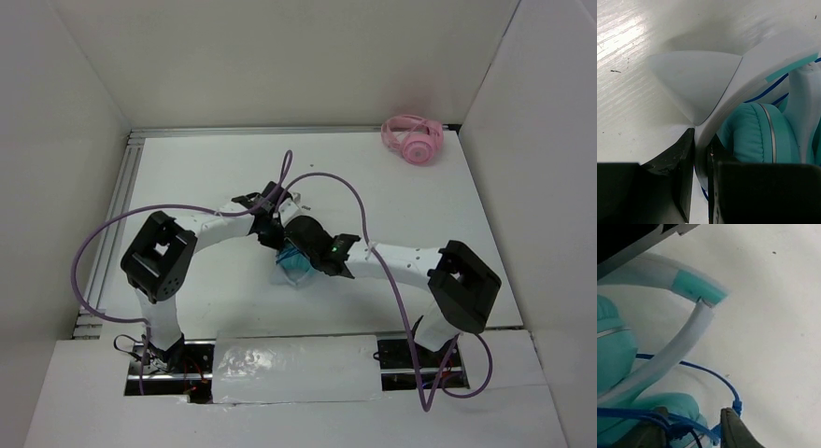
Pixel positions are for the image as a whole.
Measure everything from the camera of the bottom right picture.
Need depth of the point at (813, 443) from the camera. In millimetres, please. Roughly 269 millimetres from the viewpoint.
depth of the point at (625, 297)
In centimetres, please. 21.8 centimetres.
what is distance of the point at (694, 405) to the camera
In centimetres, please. Roughly 17.5 centimetres from the viewpoint.
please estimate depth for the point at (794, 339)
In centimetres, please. Approximately 26.2 centimetres.
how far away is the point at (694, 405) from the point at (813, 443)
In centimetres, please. They're about 13.1 centimetres apart.
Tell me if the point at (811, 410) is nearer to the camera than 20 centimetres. no
